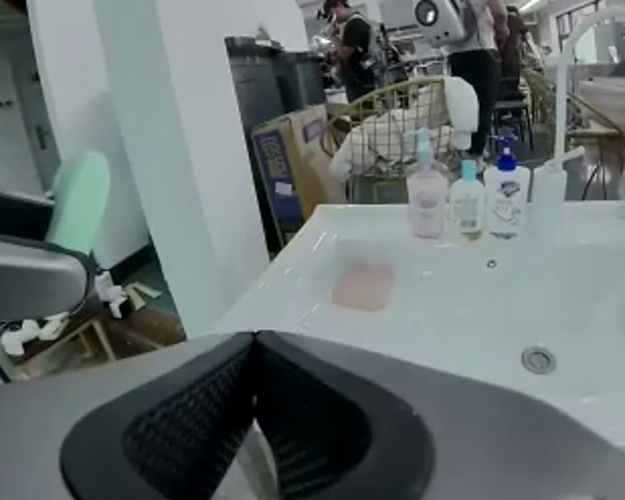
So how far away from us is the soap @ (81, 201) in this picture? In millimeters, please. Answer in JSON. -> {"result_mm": 123}
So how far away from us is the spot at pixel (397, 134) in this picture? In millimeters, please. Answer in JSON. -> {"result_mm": 883}
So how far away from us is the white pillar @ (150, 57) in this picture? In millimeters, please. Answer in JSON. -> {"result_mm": 502}
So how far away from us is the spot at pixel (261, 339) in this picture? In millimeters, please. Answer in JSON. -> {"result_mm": 106}
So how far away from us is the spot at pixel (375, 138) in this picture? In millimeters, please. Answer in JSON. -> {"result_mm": 906}
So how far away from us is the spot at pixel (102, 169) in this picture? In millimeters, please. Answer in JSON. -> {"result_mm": 133}
